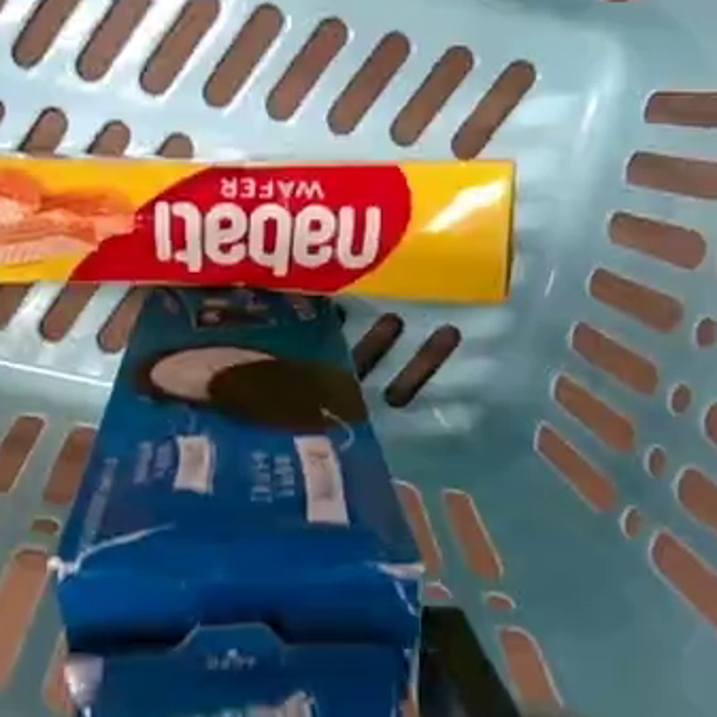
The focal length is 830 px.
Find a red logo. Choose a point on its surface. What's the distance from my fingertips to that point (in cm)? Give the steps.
Where the fingertips would meet: at (194, 622), depth ≈ 15.6 cm
Red logo: at (267, 232), depth ≈ 19.6 cm
Forward = object depth − fingertip depth = 19.6 − 15.6 = 4.0 cm
Right of the fingertips ≈ 1.5 cm
Down from the fingertips ≈ -7.9 cm
Total distance = √(forward² + right² + down²) = √(4.0² + 1.5² + (-7.9)²) = 9.0 cm
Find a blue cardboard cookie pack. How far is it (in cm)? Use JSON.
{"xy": [239, 577], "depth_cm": 13.4}
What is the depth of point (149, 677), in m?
0.137
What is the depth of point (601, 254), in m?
0.273
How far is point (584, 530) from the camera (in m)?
0.251
